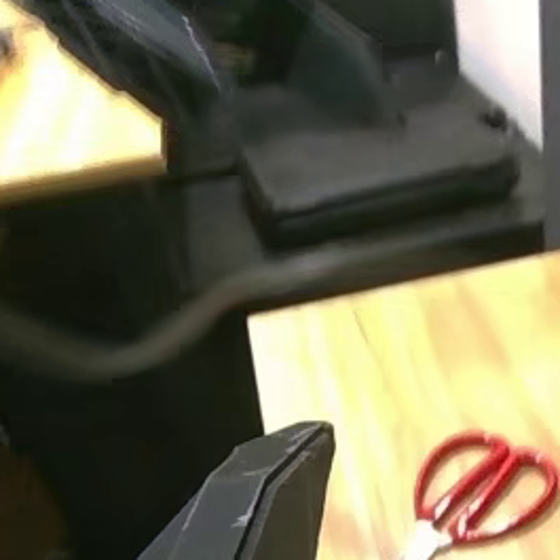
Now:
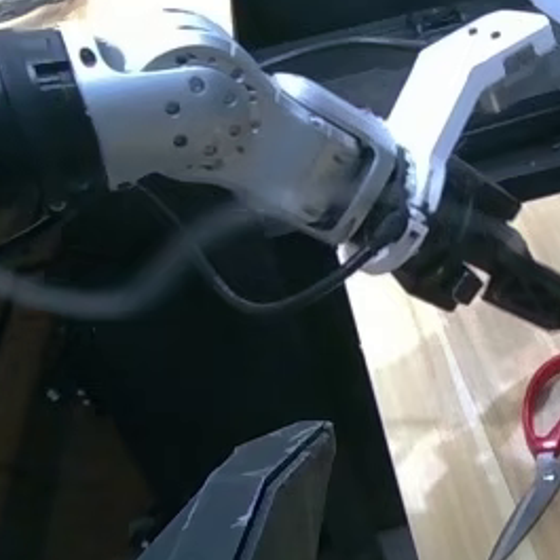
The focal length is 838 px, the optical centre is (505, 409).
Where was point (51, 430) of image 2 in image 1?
out of view
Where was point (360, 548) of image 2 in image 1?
out of view
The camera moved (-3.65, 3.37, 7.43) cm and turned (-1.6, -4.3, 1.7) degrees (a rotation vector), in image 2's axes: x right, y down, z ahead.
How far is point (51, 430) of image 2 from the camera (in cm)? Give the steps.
In image 1: out of view, so can't triangulate
Estimated depth ≈ 146.7 cm
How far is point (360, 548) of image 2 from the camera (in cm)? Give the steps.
In image 1: out of view, so can't triangulate
Estimated depth ≈ 98.4 cm
